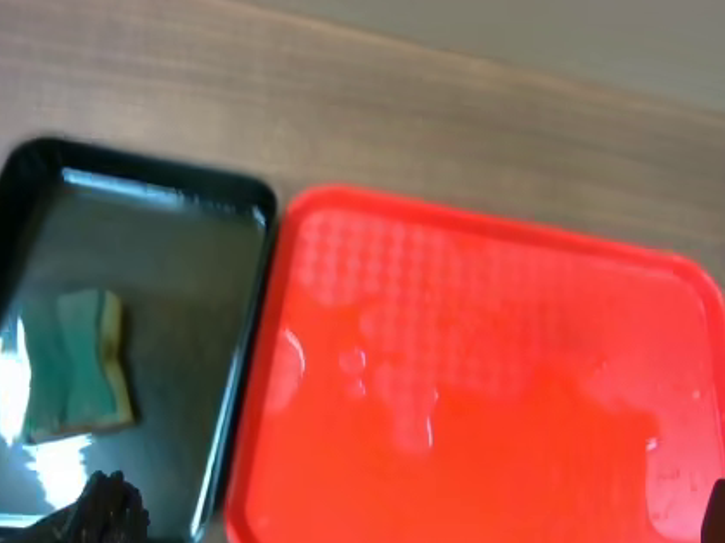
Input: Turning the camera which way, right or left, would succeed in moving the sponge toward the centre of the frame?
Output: left
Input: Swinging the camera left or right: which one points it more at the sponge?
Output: left
